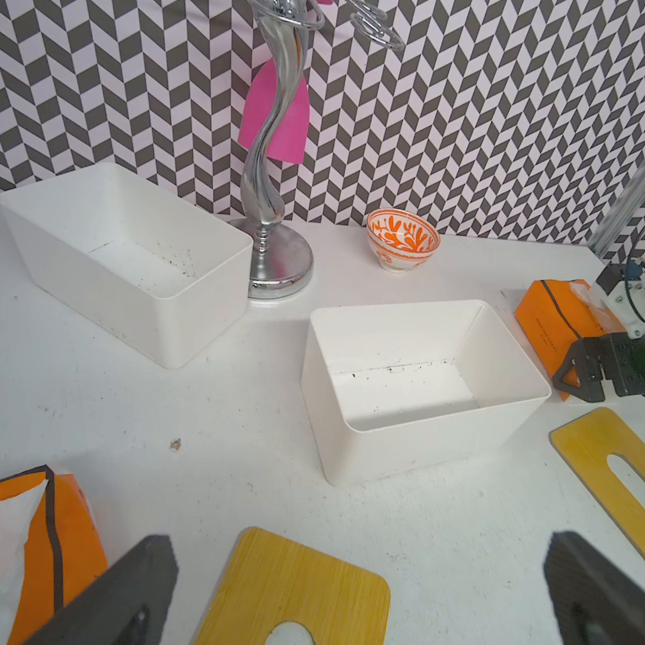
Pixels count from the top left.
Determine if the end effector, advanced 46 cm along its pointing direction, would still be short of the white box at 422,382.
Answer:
no
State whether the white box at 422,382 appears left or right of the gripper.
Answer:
right
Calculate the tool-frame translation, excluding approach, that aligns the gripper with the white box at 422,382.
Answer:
9.6 cm to the right, 18.3 cm down
